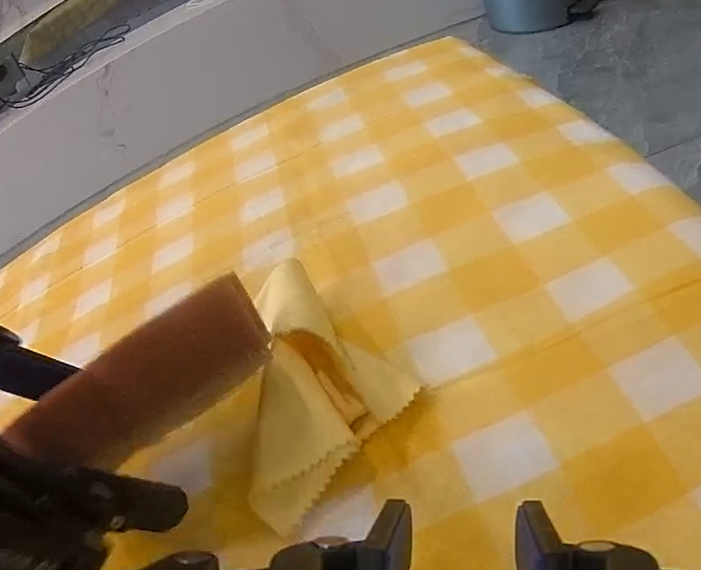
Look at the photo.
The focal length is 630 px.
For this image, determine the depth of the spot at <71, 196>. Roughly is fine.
163 centimetres
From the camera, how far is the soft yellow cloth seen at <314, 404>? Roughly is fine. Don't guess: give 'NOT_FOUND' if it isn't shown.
21 centimetres
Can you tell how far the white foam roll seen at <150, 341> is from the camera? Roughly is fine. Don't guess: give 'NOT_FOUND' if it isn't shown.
NOT_FOUND
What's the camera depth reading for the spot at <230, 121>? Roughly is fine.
163 centimetres
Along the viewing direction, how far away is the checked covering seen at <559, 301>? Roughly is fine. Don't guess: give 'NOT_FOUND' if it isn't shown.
24 centimetres
